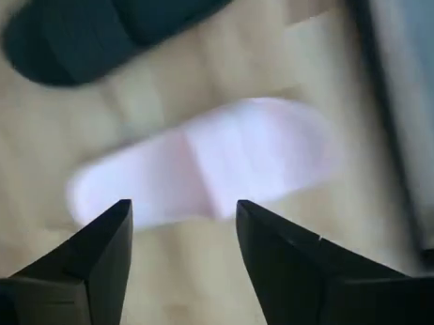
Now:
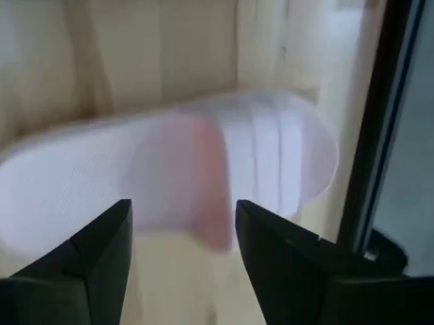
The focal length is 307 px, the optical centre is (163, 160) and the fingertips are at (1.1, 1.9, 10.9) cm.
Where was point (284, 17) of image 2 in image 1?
[242, 43]
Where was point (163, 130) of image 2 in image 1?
[164, 147]
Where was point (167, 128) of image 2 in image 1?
[165, 146]
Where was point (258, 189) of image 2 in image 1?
[231, 177]
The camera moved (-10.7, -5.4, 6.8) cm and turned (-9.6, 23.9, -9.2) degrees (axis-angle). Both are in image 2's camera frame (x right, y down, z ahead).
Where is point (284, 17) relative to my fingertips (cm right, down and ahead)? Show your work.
In image 1: (242, 43)
Lens distortion: small
Corrected for the turn = (242, 43) rotated by (9.6, -23.9, 9.2) degrees = (136, -11)
Disparity in x = 136 - 284 = -148 px
Pixels from centre = 136 - 163 = -27 px
Depth = (focal length * move right - pixels from centre * move ahead) / disparity = (307 * (-10.7) - (-27) * 6.8) / (-148) = (-3284.9 - (-183.6)) / (-148) = -3101.3 / (-148) = 21.0 cm
Right of the camera ≈ 8.3 cm
Down from the camera ≈ -9.9 cm
Offset = (right, down, depth) - fingertips = (8.3, -9.9, 21.0) - (1.1, 1.9, 10.9) = (7.2, -11.8, 10.1) cm
Is that point where the fingertips would close? no
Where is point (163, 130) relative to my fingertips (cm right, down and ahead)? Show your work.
In image 1: (164, 147)
Lens distortion: small
Corrected for the turn = (164, 147) rotated by (9.6, -23.9, 9.2) degrees = (34, 80)
Disparity in x = 34 - 163 = -129 px
Pixels from centre = 34 - 163 = -129 px
Depth = (focal length * move right - pixels from centre * move ahead) / disparity = (307 * (-10.7) - (-129) * 6.8) / (-129) = (-3284.9 - (-877.2)) / (-129) = -2407.7 / (-129) = 18.7 cm
Right of the camera = (x - centre x) * depth / focal length = (163 - 163) * 18.7 / 307 = 0.0 cm
Down from the camera = (y - centre y) * depth / focal length = (130 - 160) * 18.7 / 307 = -1.8 cm
Offset = (right, down, depth) - fingertips = (0.0, -1.8, 18.7) - (1.1, 1.9, 10.9) = (-1.1, -3.7, 7.8) cm
Is that point where the fingertips would close? no
